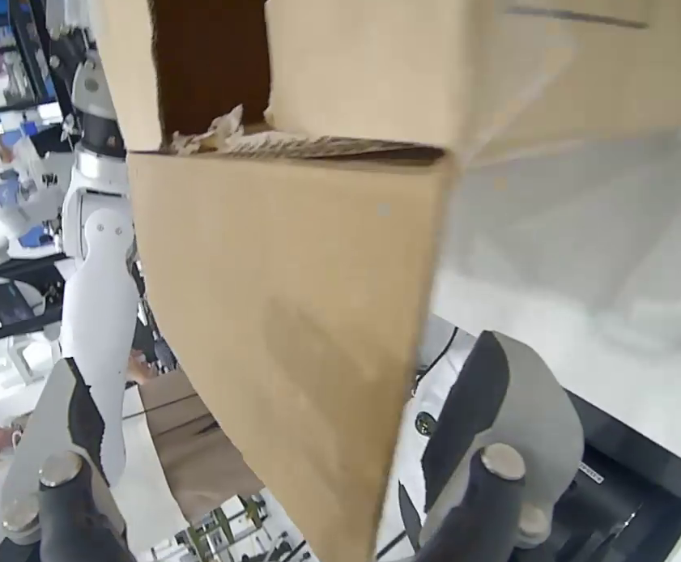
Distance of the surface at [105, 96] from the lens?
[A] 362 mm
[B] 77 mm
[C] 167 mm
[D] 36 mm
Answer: A
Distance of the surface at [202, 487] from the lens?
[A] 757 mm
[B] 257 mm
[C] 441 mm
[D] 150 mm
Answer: A
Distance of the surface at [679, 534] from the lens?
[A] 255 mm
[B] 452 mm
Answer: B
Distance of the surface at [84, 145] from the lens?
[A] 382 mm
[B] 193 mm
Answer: A
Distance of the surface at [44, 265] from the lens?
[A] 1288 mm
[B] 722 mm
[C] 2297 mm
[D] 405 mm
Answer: A
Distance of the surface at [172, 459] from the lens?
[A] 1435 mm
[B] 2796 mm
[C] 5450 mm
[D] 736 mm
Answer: D
